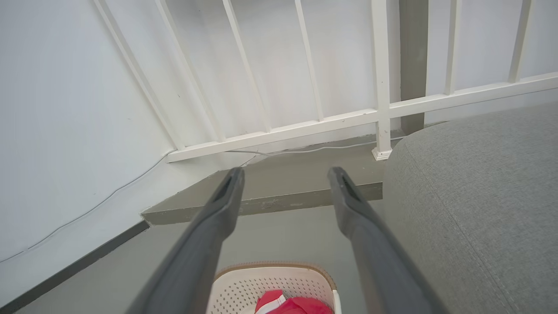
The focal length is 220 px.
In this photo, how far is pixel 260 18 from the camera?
0.819 metres

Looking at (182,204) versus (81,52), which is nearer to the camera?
(81,52)

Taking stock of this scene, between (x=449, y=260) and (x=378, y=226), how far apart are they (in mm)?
237

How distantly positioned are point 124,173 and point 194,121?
33.9cm

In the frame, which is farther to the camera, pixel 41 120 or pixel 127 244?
pixel 127 244

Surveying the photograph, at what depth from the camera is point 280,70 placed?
0.911 metres

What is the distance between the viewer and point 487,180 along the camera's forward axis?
0.250 metres

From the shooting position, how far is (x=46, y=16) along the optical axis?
0.589 m

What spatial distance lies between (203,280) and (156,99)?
0.866 meters

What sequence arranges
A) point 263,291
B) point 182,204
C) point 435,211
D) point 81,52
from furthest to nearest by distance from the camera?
point 182,204
point 81,52
point 263,291
point 435,211

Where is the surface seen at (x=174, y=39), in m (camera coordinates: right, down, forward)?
(-0.322, -0.359, 0.644)

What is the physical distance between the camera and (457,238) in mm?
232

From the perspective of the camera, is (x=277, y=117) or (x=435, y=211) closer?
(x=435, y=211)

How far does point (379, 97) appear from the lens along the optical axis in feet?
2.188

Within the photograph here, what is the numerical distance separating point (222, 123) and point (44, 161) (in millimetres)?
634

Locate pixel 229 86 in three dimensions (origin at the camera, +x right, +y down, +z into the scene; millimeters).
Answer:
(-224, -314, 956)

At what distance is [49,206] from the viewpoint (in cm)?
70.8

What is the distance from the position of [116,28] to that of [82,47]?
0.407 ft

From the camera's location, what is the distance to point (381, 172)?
2.291ft

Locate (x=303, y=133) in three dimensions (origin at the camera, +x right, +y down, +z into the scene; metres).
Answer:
(0.086, -0.082, 0.757)

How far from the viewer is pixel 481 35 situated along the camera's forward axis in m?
0.676

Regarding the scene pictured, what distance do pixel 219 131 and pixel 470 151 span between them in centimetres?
72.9

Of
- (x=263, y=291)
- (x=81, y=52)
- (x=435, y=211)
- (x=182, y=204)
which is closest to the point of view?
(x=435, y=211)
